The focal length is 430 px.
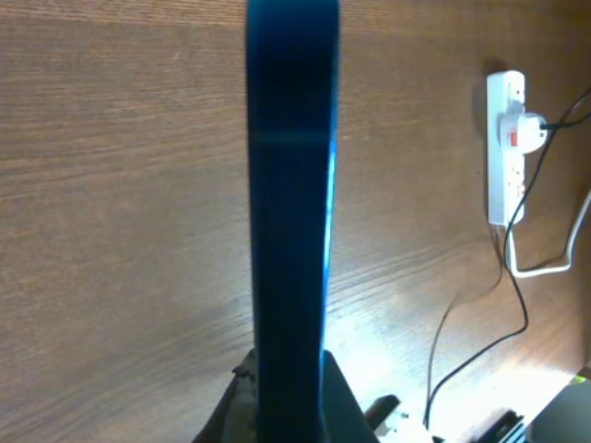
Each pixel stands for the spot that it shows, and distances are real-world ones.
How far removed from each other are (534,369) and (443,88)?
1.786 ft

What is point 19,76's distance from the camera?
266 millimetres

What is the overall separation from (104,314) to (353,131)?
11.06 inches

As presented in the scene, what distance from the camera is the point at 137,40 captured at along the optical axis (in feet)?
1.001

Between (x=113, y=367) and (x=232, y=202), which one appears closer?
(x=113, y=367)

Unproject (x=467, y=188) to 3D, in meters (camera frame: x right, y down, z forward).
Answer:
(0.229, -0.044, 0.568)

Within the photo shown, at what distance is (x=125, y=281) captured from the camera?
31.7 cm

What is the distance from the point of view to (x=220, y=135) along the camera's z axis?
35.0cm

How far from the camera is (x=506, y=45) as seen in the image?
592mm

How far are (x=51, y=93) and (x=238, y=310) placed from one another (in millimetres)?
217

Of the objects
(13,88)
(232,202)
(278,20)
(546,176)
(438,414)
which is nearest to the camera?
(278,20)

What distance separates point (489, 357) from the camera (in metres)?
0.653

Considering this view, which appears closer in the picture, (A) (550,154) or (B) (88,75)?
(B) (88,75)

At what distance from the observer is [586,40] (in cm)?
74.8

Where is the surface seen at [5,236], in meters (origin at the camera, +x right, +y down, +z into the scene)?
(-0.181, 0.009, 0.270)

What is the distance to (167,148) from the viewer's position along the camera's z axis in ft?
1.067

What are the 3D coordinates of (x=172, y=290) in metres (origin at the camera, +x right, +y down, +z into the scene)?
(-0.096, 0.054, 0.339)

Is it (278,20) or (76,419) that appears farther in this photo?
(76,419)

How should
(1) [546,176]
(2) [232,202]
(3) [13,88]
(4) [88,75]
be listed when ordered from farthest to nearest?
(1) [546,176] → (2) [232,202] → (4) [88,75] → (3) [13,88]

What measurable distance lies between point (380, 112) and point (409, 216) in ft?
0.414

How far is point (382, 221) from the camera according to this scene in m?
0.476

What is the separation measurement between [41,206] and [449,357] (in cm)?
51.8

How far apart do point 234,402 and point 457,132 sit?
54.0 centimetres
